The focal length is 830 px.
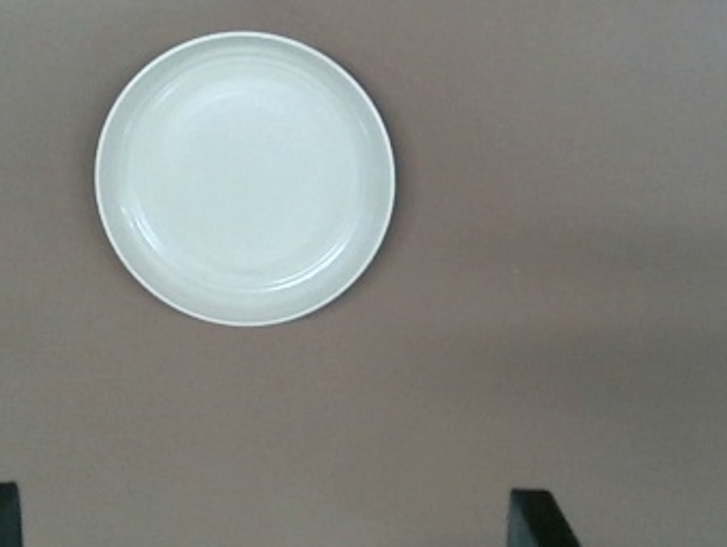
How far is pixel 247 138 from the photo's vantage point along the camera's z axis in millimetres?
556

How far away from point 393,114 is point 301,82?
6.7 centimetres

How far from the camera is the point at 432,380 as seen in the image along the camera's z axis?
614mm

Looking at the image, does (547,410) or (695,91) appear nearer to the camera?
(695,91)

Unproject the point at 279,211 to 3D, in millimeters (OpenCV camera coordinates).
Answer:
(-58, -43, 572)

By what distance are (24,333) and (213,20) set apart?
264 millimetres

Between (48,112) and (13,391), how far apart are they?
20.9 cm

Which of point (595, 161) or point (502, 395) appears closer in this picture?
point (595, 161)

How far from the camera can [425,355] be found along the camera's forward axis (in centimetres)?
60.8

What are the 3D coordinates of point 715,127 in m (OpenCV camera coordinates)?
(0.240, -0.100, 0.570)

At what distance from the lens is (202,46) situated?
52.5cm

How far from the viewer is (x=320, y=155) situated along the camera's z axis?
56.1cm

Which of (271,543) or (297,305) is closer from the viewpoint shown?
(297,305)

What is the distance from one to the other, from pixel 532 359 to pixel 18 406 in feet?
1.242

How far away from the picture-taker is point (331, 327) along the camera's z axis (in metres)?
0.600

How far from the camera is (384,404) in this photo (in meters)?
0.617

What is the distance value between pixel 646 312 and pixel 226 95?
333 mm

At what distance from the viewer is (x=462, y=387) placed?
616 millimetres

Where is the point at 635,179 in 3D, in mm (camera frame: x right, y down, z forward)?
(188, -66, 578)

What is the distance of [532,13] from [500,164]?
4.04 inches

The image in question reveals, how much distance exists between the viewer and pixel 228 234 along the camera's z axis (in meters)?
0.575
